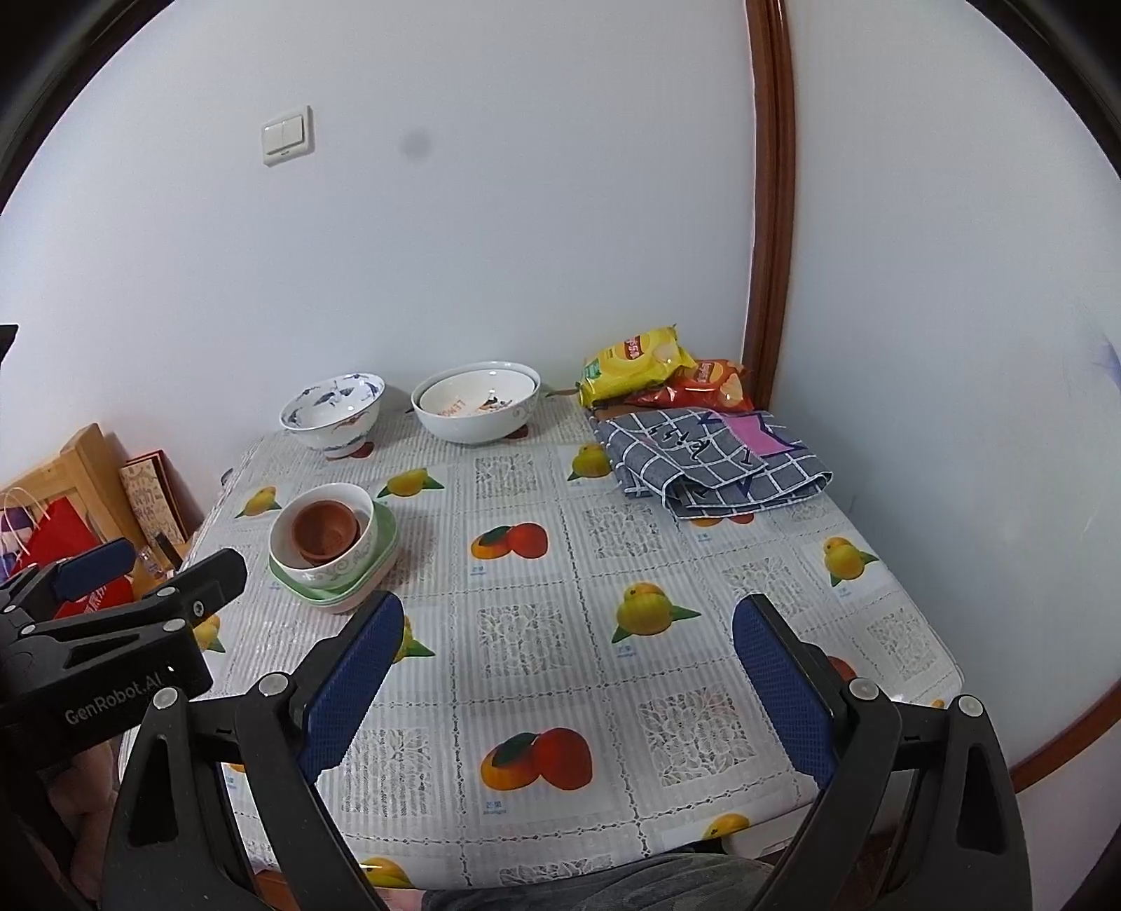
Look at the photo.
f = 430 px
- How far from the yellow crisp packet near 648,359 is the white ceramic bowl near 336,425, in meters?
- Looks like 0.462 meters.
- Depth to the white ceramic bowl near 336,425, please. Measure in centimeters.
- 53.4 centimeters, roughly.
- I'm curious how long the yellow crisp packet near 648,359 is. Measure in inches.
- About 6.5 inches, I think.
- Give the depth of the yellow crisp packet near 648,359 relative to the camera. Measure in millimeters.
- Approximately 623 millimeters.
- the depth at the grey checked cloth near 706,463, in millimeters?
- 520 millimeters.
